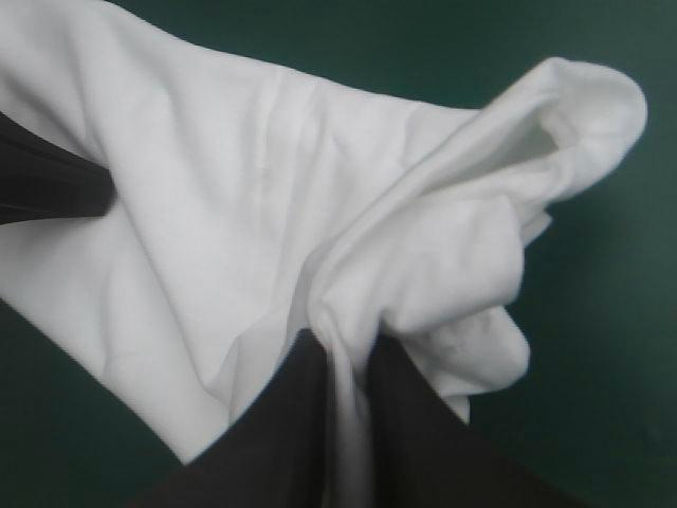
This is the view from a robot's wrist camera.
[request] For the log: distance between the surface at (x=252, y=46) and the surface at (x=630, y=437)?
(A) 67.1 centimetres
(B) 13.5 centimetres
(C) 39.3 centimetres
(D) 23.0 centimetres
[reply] (D)
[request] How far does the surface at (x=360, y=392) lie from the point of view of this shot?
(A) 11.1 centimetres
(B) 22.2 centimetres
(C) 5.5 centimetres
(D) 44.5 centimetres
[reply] (A)
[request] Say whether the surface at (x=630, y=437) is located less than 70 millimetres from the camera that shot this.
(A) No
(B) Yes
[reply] (A)
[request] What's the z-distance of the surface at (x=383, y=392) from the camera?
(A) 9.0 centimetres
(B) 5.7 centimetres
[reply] (A)
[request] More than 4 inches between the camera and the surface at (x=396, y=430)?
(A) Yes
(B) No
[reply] (B)
